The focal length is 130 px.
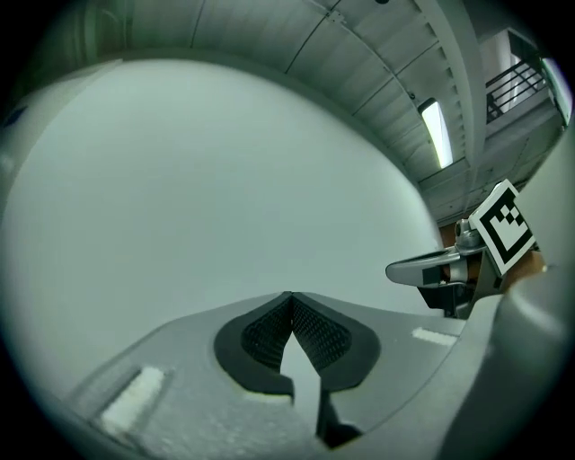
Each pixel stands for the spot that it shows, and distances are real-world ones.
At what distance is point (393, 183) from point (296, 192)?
95.6 centimetres

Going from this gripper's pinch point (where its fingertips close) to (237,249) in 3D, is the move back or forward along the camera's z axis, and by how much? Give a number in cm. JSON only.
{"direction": "forward", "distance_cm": 10.2}

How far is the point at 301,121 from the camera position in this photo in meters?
0.46

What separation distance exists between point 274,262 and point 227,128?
0.33 meters

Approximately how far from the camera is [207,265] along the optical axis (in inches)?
7.15

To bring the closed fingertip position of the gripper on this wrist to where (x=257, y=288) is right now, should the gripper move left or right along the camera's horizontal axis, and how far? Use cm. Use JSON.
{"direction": "left", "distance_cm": 6.0}

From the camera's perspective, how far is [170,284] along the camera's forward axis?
0.473 feet

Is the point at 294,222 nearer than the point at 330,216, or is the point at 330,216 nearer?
the point at 294,222

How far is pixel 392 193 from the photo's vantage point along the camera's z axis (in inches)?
28.78

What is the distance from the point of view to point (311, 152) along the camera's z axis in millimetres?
407

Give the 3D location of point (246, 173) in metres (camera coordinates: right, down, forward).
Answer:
(-0.088, -0.107, 0.264)

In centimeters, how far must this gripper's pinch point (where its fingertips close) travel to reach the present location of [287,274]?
13.7

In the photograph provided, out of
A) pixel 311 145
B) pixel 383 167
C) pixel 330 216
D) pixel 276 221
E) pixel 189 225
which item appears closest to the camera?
pixel 189 225

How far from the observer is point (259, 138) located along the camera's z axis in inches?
12.35

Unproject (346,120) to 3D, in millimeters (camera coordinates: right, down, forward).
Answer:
(406, -744, 778)

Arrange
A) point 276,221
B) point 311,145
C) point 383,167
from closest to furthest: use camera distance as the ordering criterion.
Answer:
point 276,221
point 311,145
point 383,167

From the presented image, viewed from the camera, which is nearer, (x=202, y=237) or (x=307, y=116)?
(x=202, y=237)

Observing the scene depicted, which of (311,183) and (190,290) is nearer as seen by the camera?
(190,290)

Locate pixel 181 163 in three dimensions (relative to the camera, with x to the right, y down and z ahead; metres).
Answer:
(-0.197, -0.114, 0.199)

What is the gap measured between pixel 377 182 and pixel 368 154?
249 millimetres

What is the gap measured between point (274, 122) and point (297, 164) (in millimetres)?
177

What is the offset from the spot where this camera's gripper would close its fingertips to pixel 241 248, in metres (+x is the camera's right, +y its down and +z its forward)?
(-0.087, -0.015, 0.105)

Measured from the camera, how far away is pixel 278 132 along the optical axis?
0.36 meters

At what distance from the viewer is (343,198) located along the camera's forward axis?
41.5cm

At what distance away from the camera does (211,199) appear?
214mm

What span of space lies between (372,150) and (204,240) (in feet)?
3.72

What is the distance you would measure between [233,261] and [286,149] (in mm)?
319
